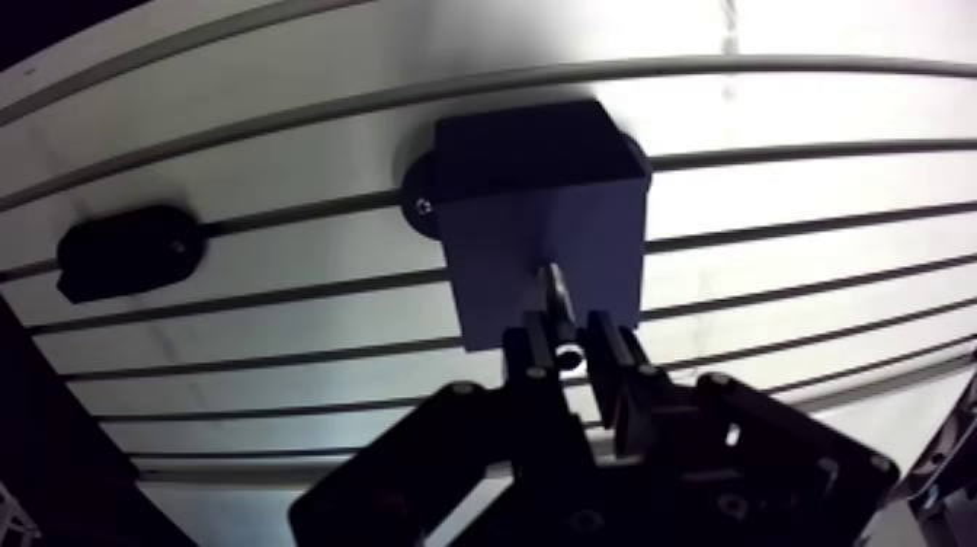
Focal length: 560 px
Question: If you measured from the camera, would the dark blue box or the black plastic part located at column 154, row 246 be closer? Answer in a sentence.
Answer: The nearer to the camera, of the dark blue box and the black plastic part located at column 154, row 246, is the dark blue box.

